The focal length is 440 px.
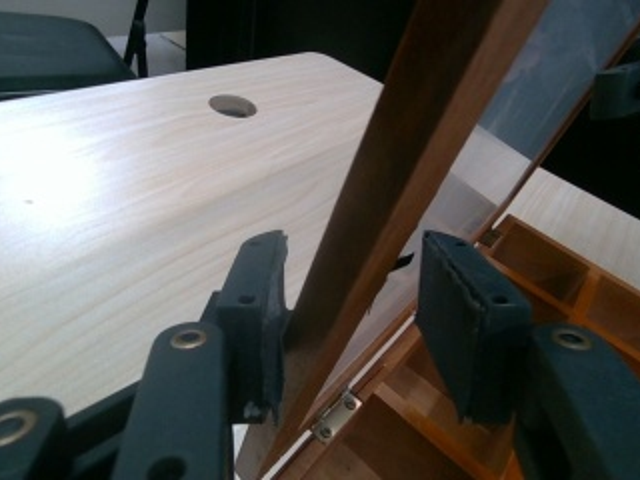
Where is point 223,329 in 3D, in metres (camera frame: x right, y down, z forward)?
(-0.016, 0.015, 0.072)

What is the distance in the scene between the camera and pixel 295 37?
1341 mm

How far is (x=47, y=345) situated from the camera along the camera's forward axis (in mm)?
211

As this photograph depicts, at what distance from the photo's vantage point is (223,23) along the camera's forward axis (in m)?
1.468

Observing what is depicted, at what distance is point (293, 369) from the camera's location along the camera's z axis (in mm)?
91

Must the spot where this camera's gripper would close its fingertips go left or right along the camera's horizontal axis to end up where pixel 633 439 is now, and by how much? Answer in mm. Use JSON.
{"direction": "right", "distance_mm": 28}

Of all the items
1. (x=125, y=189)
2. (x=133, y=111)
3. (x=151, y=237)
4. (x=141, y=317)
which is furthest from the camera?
(x=133, y=111)

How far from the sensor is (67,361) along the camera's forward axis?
0.682ft

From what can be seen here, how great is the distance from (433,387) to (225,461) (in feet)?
0.727

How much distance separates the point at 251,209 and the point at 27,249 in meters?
0.147

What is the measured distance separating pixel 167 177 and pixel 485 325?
306 millimetres

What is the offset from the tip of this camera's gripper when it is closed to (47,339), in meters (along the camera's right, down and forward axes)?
(-0.144, 0.042, 0.099)

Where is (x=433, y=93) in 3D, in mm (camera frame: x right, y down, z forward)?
(14, -19, 55)

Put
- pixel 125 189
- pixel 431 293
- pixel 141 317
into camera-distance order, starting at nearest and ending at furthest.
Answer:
pixel 431 293 < pixel 141 317 < pixel 125 189

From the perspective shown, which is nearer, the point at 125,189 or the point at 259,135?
the point at 125,189

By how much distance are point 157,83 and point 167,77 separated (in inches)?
0.82

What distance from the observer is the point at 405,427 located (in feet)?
0.575

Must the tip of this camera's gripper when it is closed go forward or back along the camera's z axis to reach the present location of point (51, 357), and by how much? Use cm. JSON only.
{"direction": "forward", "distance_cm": 9.3}

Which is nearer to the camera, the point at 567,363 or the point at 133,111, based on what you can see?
the point at 567,363

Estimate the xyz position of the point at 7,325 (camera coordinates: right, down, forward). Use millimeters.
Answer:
(-157, 43, 213)

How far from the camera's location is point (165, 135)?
1.235ft

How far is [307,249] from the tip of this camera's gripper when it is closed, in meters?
0.199

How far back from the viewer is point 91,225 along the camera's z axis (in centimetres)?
27.7

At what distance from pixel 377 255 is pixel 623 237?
1.575 ft

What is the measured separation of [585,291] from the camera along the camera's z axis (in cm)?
26.4

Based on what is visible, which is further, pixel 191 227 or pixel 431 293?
pixel 191 227

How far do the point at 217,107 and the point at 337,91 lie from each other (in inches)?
6.92
